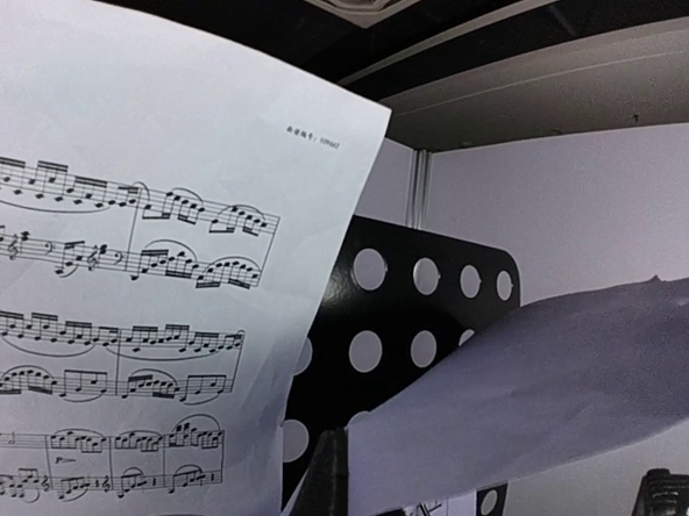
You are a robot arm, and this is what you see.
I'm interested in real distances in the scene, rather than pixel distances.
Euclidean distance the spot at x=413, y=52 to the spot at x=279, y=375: 8 feet
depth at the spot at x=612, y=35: 5 feet
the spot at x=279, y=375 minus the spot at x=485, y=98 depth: -8 feet
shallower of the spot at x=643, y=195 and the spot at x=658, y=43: The spot at x=643, y=195
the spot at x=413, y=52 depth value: 7 feet
